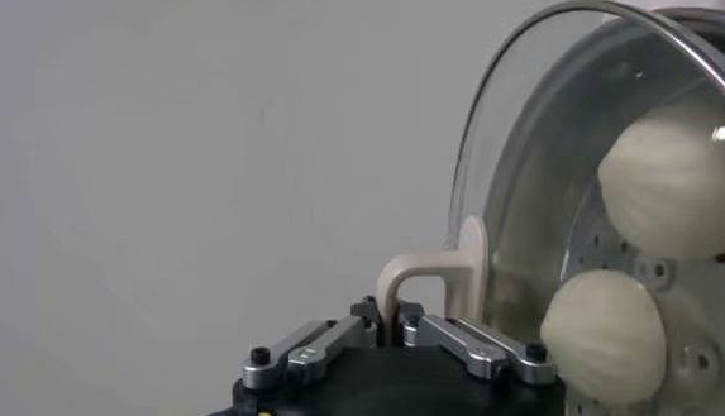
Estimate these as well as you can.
A string stretched from the point at <98, 43> to the point at <157, 412> would measure 19.3 inches.
Straight-line distance, the point at <219, 167> to the point at <55, 195>: 8.5 inches.
Looking through the camera, the point at <219, 167> is about 21.4 inches away.
Relative to the camera, the point at <55, 195> sits at a depth of 21.0 inches.
Of the two, the point at <98, 43> and the point at <547, 239>, the farther is the point at <98, 43>.
